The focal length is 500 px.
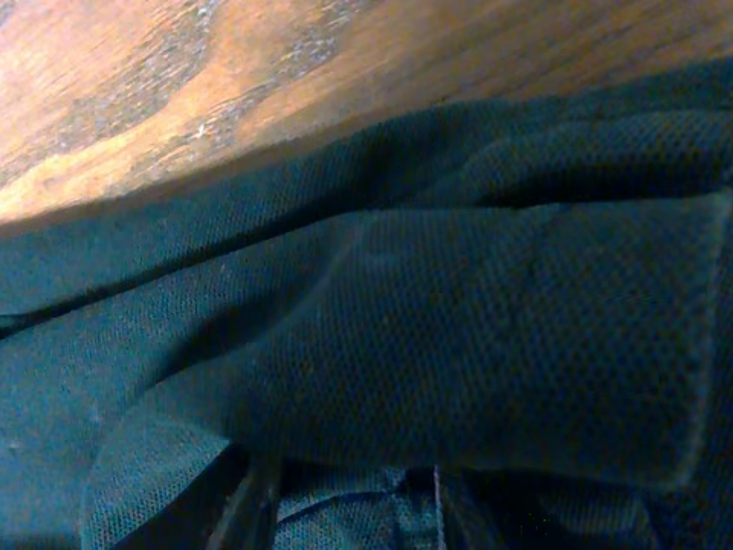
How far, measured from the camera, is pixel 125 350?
4.11 inches

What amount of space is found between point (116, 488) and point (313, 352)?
0.206 feet

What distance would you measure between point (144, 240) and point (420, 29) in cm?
6.8

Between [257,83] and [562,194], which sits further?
[257,83]

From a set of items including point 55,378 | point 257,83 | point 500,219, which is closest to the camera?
point 500,219

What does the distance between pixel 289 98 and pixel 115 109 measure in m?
0.04

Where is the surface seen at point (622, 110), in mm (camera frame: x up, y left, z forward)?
(21, -34, 65)

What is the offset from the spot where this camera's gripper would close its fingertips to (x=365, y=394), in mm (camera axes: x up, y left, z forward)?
(19, -2, -33)

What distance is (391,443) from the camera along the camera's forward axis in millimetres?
61

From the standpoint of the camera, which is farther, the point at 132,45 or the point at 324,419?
the point at 132,45

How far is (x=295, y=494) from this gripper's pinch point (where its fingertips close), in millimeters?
16

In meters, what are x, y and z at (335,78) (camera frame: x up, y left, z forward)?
(0.035, 0.006, 0.088)

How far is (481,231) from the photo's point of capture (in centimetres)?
6.2

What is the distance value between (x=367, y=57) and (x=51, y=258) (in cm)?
8.7

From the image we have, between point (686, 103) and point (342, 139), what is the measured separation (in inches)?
1.99

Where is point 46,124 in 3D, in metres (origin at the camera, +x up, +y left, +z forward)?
(0.035, 0.075, 0.114)

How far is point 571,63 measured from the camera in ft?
0.24

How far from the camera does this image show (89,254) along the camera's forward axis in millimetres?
109

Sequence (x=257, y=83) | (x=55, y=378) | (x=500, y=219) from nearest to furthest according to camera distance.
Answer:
(x=500, y=219)
(x=257, y=83)
(x=55, y=378)

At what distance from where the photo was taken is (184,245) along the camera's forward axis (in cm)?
9.8

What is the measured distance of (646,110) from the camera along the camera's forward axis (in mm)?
63

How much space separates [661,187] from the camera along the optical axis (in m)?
0.06

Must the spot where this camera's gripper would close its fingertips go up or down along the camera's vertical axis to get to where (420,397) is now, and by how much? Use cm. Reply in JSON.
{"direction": "up", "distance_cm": 2.0}

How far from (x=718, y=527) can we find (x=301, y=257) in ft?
0.25

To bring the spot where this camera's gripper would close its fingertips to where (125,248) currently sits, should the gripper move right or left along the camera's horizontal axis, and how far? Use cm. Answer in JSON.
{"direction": "left", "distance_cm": 5.0}

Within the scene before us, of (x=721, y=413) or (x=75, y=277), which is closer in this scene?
(x=721, y=413)

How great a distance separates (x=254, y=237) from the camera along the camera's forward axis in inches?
3.64
